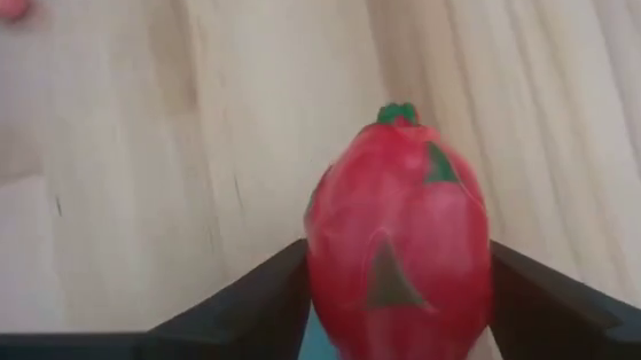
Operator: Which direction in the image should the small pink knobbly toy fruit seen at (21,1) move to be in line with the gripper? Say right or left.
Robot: right
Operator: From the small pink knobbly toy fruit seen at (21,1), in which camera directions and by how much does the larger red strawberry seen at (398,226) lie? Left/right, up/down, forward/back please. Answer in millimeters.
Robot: right by 203 mm, down by 114 mm, back by 130 mm
